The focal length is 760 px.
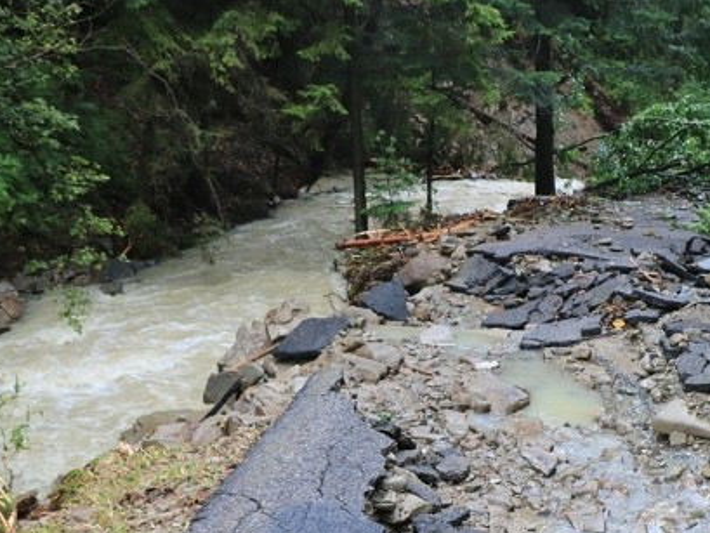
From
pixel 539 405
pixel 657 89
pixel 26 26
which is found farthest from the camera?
pixel 657 89

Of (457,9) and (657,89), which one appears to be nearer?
(457,9)

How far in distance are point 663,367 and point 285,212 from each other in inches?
443

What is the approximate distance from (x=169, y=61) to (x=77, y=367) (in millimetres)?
4772

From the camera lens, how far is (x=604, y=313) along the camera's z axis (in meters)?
8.08

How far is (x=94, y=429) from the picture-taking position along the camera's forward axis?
801 centimetres

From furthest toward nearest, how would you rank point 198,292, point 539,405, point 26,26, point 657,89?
point 657,89 > point 198,292 > point 26,26 > point 539,405

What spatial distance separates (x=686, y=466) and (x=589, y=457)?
710 millimetres

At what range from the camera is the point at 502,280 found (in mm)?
9777

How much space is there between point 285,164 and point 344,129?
1.63 m

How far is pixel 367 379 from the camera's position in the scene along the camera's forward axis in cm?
653

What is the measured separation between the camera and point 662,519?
440cm

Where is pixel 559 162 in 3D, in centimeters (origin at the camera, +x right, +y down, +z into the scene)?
(553, -283, 2021)

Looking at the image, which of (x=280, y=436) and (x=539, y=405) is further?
(x=539, y=405)

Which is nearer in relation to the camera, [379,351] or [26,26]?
[379,351]

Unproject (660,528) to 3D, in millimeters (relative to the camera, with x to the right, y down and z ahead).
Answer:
(1868, 1613, 4320)

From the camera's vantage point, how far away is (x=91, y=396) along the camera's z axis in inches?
346

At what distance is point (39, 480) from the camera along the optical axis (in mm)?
7123

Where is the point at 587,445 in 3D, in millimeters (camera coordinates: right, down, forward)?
(1768, 1363, 5520)

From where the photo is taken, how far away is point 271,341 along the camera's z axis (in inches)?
325

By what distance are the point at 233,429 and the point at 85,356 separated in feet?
16.0

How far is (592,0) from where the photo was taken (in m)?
15.2

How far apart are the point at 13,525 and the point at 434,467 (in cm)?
253
